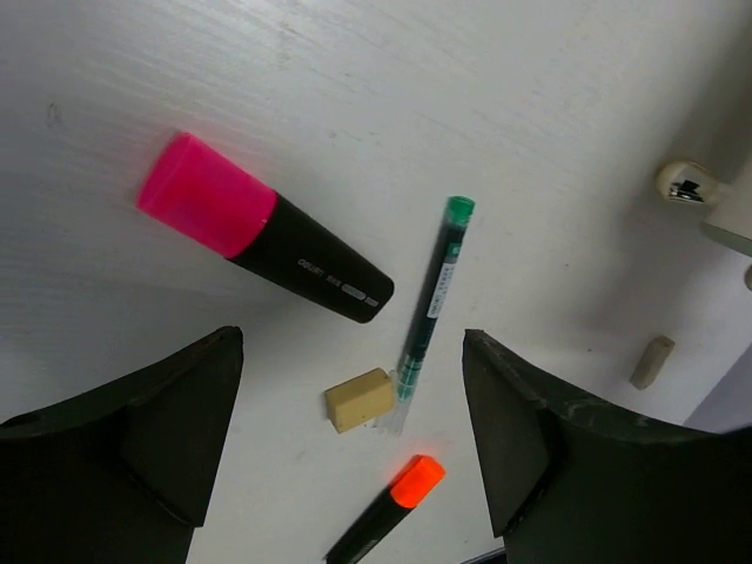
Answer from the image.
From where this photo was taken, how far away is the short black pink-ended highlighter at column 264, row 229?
15 centimeters.
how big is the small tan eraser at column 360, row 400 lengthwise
4 centimeters.
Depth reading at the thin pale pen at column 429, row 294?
23 centimeters.
